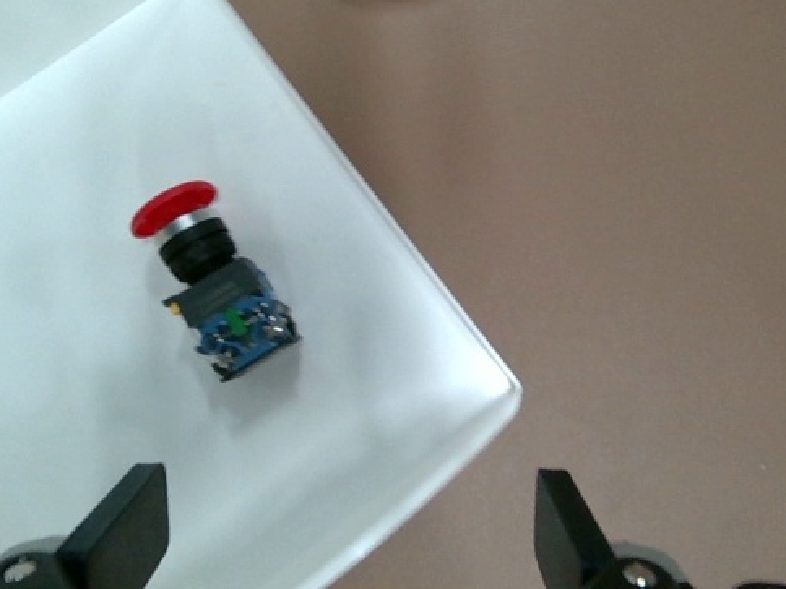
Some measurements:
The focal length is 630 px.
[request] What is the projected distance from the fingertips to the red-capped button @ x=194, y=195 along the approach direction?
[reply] 10.2 centimeters
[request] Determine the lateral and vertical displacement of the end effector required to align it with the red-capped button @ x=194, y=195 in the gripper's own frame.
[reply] 7.2 centimeters left, then 7.3 centimeters up
